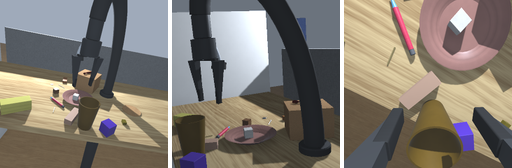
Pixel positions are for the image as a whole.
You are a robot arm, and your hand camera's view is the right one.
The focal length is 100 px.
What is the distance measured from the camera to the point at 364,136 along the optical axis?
1207mm

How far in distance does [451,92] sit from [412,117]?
0.391ft

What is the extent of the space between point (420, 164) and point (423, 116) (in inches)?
2.86

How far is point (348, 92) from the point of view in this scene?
1.065 meters

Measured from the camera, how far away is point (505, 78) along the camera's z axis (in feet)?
0.770

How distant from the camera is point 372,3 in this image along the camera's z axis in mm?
201

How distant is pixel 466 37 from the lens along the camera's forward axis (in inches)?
8.24

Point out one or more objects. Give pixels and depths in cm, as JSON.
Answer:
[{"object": "cup", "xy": [434, 140], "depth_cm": 20.8}, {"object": "block", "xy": [459, 22], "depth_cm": 17.8}, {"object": "plate", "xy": [471, 38], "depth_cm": 21.0}, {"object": "marker", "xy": [402, 28], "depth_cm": 20.1}, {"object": "cube", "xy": [465, 135], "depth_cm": 22.6}]

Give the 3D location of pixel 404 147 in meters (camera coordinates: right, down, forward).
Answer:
(-0.276, 0.752, 1.241)

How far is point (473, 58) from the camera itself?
213mm

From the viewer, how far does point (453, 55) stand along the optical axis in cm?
21.6

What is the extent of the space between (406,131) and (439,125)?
1176 millimetres

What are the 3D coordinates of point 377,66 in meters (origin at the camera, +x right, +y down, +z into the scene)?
(-0.111, -0.039, 0.233)

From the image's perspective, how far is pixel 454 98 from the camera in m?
0.250

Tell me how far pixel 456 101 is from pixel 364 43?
240 millimetres
